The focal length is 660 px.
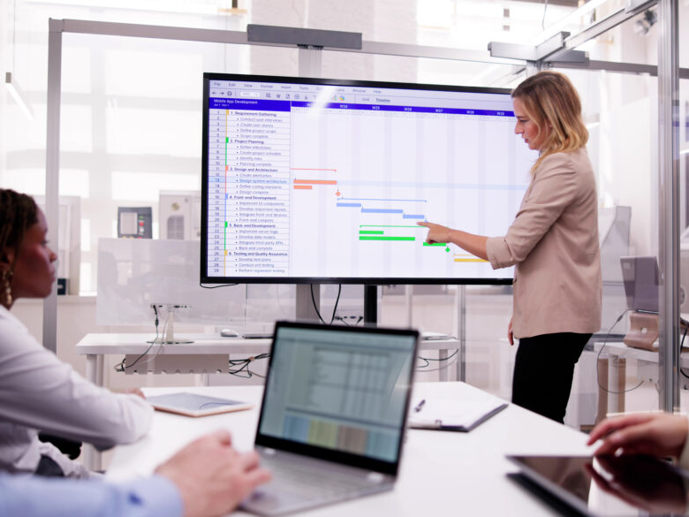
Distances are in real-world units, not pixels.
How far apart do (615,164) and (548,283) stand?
58.7 inches

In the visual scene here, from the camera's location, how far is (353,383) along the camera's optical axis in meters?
0.94

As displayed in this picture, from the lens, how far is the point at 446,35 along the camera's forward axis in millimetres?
6033

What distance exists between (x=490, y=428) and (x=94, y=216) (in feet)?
14.7

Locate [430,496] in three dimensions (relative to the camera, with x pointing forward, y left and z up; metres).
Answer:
(0.89, -0.12, -0.32)

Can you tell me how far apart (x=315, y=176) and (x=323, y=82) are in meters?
0.38

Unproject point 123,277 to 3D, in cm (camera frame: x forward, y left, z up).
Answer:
(297, 97, -8)

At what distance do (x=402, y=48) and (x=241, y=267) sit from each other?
1238 mm

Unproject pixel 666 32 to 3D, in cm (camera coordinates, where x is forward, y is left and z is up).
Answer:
(237, -119, 84)

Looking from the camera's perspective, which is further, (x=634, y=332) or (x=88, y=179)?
(x=88, y=179)

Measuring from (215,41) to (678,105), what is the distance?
1934 mm

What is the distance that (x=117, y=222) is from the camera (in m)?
4.04

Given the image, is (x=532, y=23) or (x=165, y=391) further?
(x=532, y=23)

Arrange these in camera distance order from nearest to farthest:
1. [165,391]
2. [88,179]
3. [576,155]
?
[165,391]
[576,155]
[88,179]

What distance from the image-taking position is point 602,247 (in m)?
3.30

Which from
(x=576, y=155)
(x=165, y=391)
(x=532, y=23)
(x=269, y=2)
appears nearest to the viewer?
(x=165, y=391)

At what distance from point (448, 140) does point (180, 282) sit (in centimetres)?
134

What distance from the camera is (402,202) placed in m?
2.79

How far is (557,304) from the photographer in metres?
2.02

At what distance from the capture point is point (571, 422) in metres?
3.35

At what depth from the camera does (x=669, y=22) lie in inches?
92.9

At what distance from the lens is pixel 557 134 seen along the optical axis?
6.89 ft

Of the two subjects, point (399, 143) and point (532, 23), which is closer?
point (399, 143)
